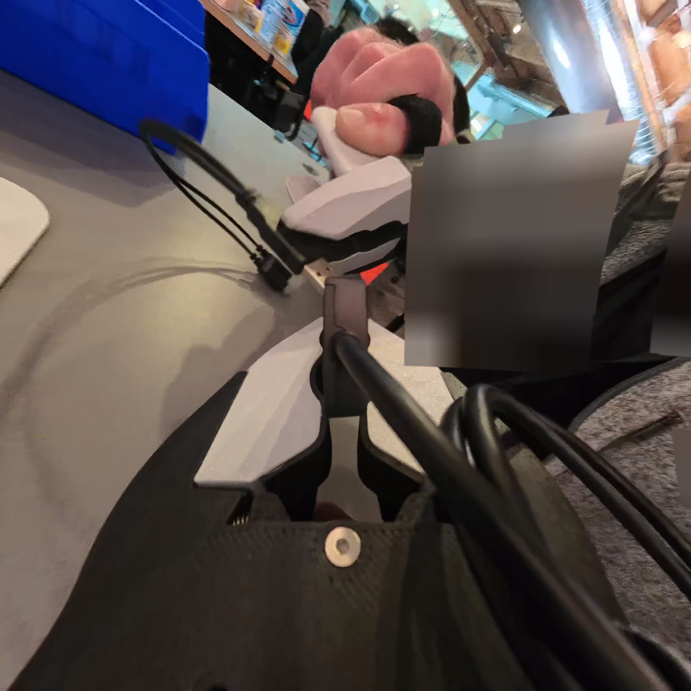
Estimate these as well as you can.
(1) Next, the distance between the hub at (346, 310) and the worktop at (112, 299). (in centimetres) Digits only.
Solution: 17.0
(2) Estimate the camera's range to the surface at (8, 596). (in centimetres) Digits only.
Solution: 9.8
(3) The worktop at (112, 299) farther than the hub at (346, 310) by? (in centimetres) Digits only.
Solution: 8.7
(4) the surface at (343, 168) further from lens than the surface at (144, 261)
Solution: No.
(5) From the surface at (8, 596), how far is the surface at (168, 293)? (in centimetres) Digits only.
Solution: 16.4
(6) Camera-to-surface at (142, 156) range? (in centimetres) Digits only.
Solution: 27.9
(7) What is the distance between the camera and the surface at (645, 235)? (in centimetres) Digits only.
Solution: 27.4
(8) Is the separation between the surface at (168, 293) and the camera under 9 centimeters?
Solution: No.
